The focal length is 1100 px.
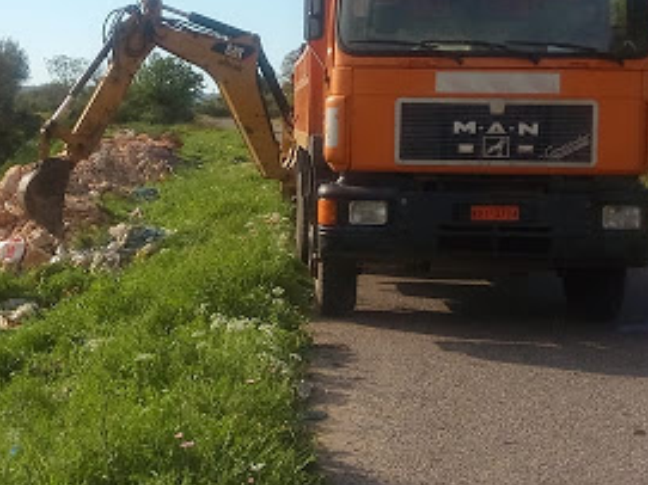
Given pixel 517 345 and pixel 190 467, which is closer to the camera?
pixel 190 467

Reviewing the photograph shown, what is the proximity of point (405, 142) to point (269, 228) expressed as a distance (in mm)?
4909

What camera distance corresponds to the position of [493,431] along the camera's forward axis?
19.6 feet

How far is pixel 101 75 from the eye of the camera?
12.1 m

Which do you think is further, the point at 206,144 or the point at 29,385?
the point at 206,144

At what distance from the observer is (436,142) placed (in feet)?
26.0

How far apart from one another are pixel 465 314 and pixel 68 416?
4.70m

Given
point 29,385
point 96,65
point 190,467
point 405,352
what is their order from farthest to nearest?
point 96,65 → point 405,352 → point 29,385 → point 190,467

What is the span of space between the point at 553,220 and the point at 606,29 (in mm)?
1406

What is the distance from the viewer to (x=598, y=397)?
6.73 meters

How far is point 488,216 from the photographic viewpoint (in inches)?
314

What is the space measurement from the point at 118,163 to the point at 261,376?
21499mm

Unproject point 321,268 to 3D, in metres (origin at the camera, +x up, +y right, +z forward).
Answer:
(-0.21, -0.03, 8.83)

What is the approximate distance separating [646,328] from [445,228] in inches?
79.7

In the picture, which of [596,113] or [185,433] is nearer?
[185,433]

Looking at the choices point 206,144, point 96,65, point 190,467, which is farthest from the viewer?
point 206,144

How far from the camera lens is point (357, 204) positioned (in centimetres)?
795

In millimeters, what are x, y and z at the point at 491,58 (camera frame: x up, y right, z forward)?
(1294, 1161, 7852)

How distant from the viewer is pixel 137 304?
8580mm

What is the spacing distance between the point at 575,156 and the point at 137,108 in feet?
151

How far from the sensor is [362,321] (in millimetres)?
8876

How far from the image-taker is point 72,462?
452 centimetres

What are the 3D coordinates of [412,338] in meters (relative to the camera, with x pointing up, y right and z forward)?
(-0.70, 0.64, 8.29)
